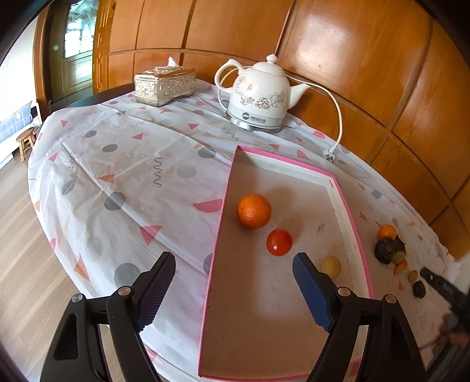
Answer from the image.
Operator: A person stands opposite the camera, facing it. Is 'reach left from the white kettle' the right advice for getting the small yellow fruit near (331,266)? Answer in JSON.
Robot: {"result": "yes"}
Operator: Is it false that the silver tissue box near (164,85) is bigger than the red tomato near (279,242) in real life? Answer in JSON.
Robot: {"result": "no"}
Operator: Camera's view: is leftward or rightward the way to push the white kettle so it ends up touching the small yellow fruit near (331,266)? Answer in JSON.
Robot: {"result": "rightward"}
Operator: If the left arm grips the silver tissue box near (164,85) across its width and the right arm grips the red tomato near (279,242) the same way, which arm's gripper is open wider, left arm or right arm? Answer in JSON.
Robot: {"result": "left arm"}
Operator: If the pink-rimmed tray near (351,224) were pushed to the left in the image, would it end up nearer the photo's centre? Answer in JSON.
Robot: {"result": "yes"}
